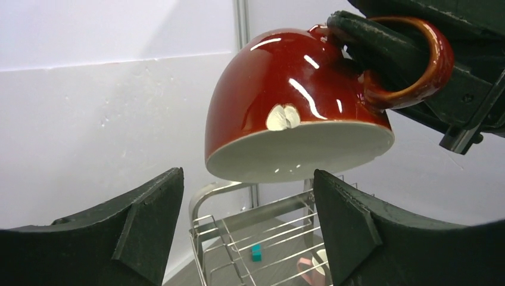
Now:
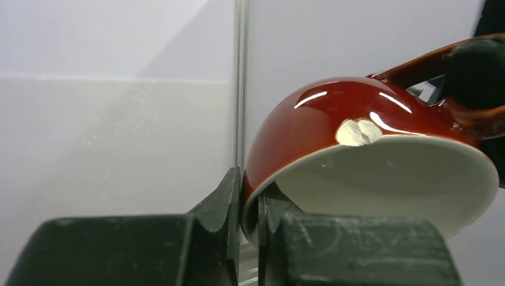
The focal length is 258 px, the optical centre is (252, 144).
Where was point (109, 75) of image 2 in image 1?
[112, 58]
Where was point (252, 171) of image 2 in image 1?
moved
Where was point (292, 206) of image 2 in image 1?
on the gripper
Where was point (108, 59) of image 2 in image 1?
[108, 42]
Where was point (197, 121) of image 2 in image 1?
[204, 95]
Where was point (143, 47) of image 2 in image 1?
[141, 26]
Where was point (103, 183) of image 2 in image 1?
[121, 162]
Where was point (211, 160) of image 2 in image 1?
hidden
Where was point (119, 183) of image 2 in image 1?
[137, 160]
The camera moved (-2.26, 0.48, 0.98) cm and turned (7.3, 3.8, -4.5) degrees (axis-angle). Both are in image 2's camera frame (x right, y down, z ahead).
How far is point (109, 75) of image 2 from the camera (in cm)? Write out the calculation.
In image 1: (112, 58)
Lens distortion: small
Without the rotation = (112, 58) rotated by (-7.3, -3.8, 4.5) degrees = (101, 79)
Shift in x = 101 − 109 = -8 px, too small to triangulate
Estimated depth ≈ 52.5 cm
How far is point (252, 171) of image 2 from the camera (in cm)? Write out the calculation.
In image 1: it moved, so can't triangulate
Estimated depth ≈ 11.3 cm
